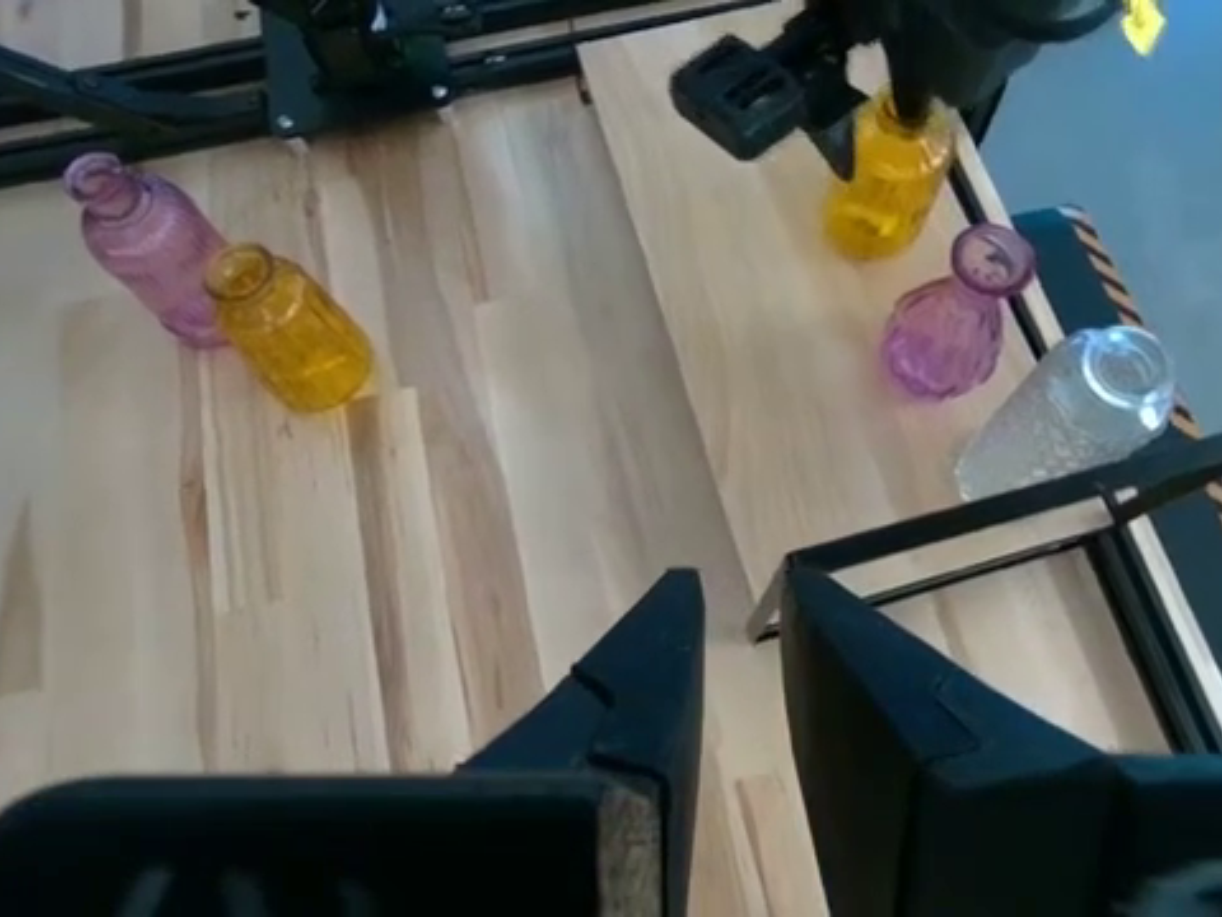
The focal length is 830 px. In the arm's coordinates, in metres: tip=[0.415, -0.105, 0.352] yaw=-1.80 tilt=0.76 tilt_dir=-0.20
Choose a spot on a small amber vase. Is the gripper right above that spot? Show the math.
Small amber vase: at (301, 342)
Going straight down, the gripper lands at: (701, 757)
Gap right in the image ~ -0.221 m
Gap up in the image ~ 0.210 m
Image right, in the arm's axes = (cos(yaw), sin(yaw)) = (cos(-1.80), sin(-1.80)) = (-0.227, -0.974)
Image up, in the arm's axes = (-sin(yaw), cos(yaw)) = (0.974, -0.227)
Move = gap right * image right + gap up * image up = -0.221 * (-0.227, -0.974) + 0.210 * (0.974, -0.227) = (0.255, 0.168) m
Target = tip + move = (0.415, -0.105) + (0.255, 0.168) = (0.670, 0.063) m
Distance to move = sqrt(0.255**2 + 0.168**2) = 0.305 m
Lined up (within 0.02 m)? 0.305 >= 0.02, so no
